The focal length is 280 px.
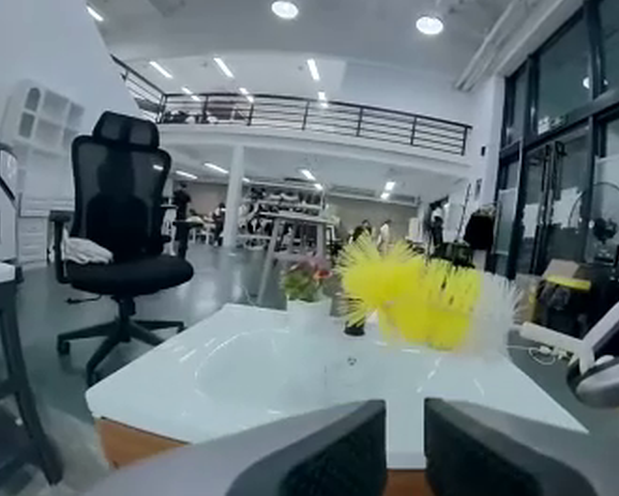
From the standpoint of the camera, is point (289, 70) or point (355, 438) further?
point (289, 70)

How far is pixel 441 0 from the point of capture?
3.555 m

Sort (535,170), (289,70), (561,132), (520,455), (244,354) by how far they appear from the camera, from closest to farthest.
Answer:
1. (520,455)
2. (244,354)
3. (561,132)
4. (535,170)
5. (289,70)

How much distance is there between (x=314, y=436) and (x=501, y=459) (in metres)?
0.053

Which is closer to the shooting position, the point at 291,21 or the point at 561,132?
the point at 561,132

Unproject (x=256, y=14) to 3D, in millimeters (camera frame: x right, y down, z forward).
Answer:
(-1250, -4279, 4659)

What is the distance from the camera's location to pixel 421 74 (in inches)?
210.31

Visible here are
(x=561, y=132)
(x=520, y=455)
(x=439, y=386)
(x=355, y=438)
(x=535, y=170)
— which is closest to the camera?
(x=520, y=455)

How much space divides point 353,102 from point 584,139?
4.480 metres

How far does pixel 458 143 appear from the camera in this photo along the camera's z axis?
5.449 meters

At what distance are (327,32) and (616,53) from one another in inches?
188.82

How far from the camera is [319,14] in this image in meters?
4.473

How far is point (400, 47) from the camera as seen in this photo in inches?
190.11

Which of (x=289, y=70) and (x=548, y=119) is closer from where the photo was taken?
(x=548, y=119)

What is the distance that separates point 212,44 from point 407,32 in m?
3.820

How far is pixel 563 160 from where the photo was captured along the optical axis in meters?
2.712

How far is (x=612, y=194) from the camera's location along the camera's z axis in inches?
68.62

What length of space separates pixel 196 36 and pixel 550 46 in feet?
21.250

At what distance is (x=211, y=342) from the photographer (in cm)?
49.8

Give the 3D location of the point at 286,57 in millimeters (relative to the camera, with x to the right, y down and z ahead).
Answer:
(-666, -3862, 5418)

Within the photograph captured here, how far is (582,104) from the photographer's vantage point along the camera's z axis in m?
2.279

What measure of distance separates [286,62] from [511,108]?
467.0cm

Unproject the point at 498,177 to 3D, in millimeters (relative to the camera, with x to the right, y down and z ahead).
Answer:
(3539, -1445, 4577)
